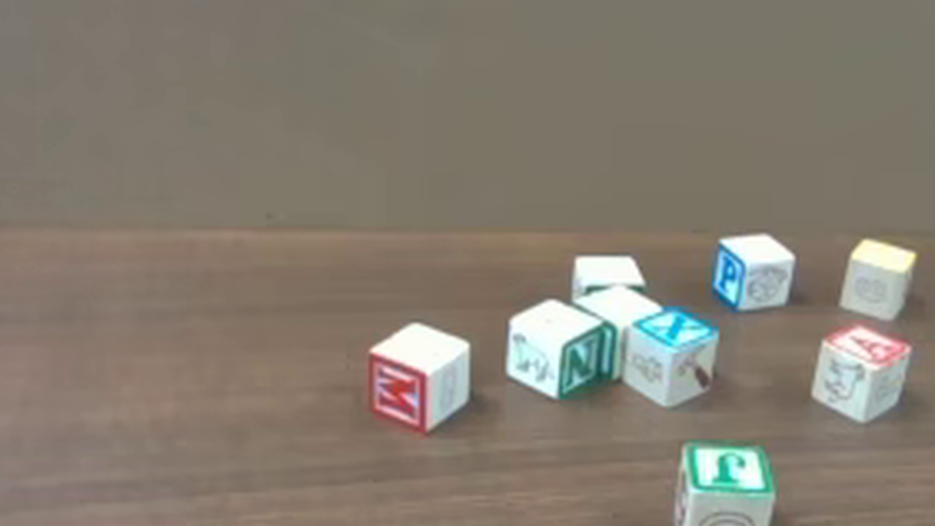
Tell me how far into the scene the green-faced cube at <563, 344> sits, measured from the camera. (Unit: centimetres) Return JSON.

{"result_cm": 46.3}

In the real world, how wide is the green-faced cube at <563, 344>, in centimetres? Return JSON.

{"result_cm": 4.8}

